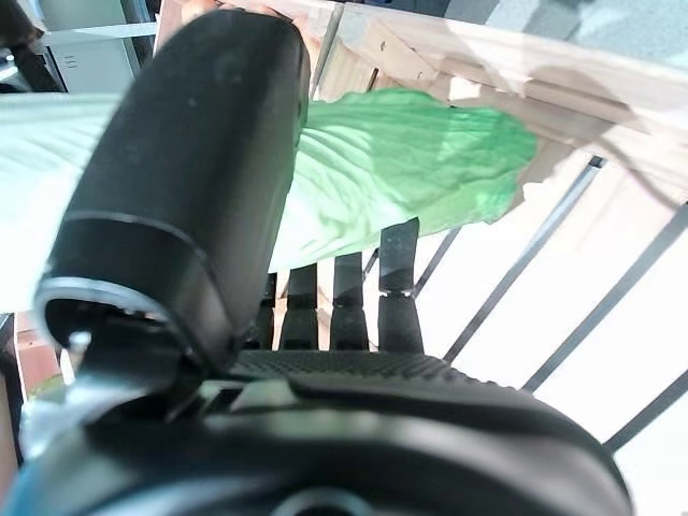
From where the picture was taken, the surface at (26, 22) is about 5 in away.
